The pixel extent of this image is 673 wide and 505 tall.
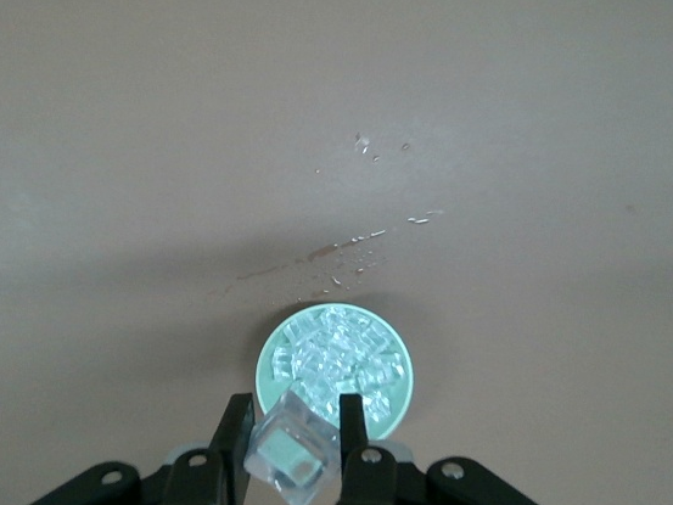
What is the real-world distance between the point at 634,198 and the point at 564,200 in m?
0.067

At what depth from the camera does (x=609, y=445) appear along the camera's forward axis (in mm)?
467

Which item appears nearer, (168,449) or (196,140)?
(196,140)

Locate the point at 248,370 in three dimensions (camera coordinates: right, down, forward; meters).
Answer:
(-0.084, 0.113, 0.450)

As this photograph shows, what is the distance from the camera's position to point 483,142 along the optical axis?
1.423 feet

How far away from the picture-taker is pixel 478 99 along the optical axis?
1.410 ft

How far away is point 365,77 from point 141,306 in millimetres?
298

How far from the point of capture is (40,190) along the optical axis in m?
0.428

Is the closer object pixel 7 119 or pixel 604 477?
pixel 7 119

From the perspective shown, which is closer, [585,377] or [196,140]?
[196,140]

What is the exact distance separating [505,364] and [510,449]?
0.087m

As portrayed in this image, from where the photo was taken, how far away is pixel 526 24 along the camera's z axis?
0.424 metres

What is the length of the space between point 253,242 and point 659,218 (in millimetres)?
381

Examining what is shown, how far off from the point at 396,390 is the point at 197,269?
0.211 meters

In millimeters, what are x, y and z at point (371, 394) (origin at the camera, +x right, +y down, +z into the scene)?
(31, 126, 419)

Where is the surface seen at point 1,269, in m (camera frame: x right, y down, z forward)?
(-0.316, 0.016, 0.434)

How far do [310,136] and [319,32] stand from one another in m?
0.093

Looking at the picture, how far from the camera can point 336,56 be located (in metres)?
0.423

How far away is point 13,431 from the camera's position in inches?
17.76

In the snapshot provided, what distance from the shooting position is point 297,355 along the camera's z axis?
0.413m

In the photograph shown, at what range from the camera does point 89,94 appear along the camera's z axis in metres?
0.420
